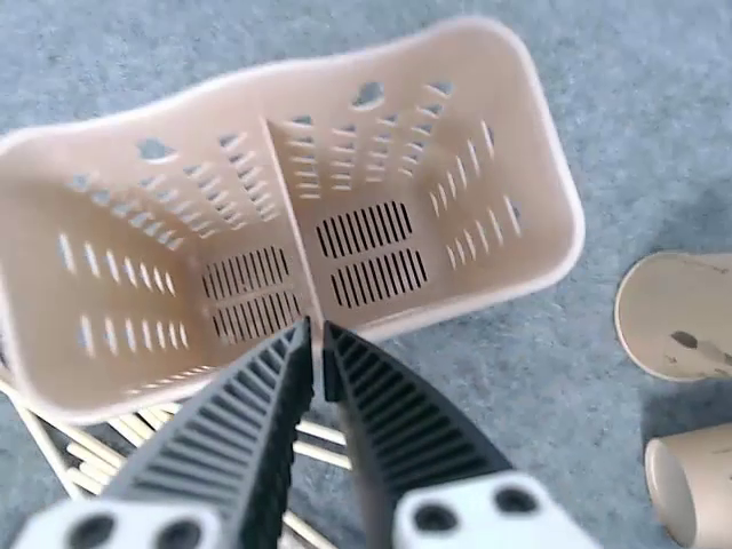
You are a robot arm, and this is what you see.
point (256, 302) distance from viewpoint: 27 cm
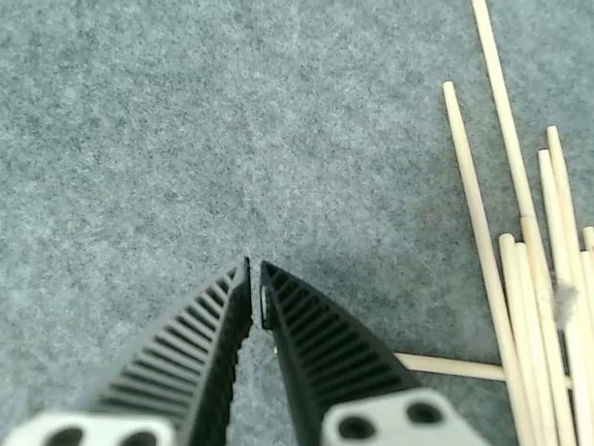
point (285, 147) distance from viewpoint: 17 cm
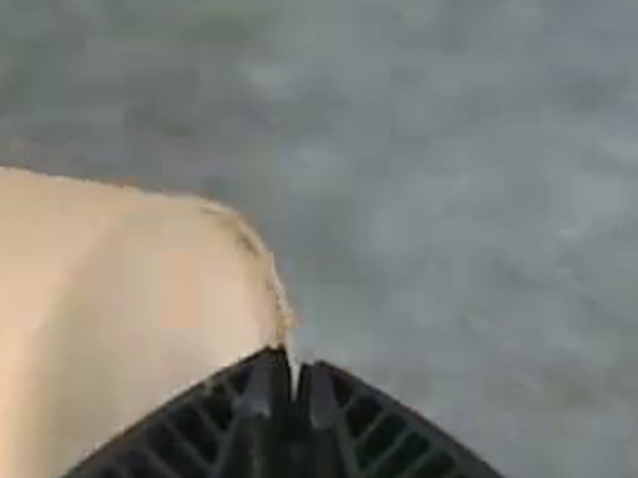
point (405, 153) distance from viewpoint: 21 cm
